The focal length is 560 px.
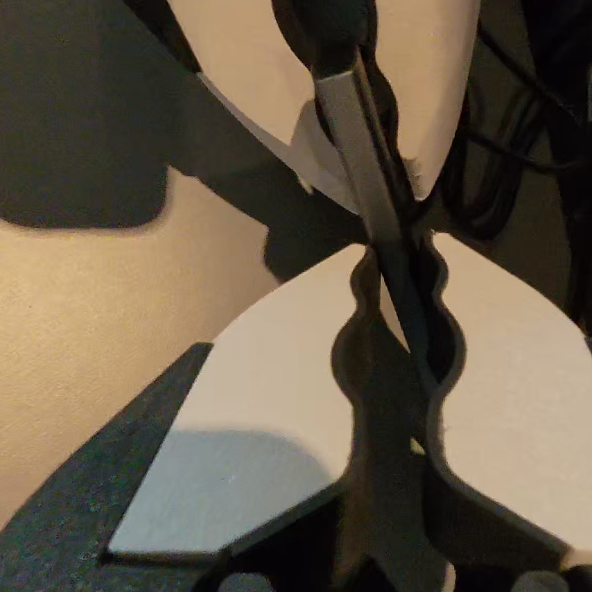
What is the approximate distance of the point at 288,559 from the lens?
0.225ft

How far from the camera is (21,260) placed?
161 mm

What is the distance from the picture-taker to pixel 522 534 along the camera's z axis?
0.198ft

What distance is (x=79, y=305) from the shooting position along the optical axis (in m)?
0.163

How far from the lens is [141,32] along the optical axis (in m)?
0.181

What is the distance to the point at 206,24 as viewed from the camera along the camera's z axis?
0.414 ft

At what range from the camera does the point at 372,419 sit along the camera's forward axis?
0.181m

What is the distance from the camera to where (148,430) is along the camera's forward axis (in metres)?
0.082

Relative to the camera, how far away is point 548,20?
237mm
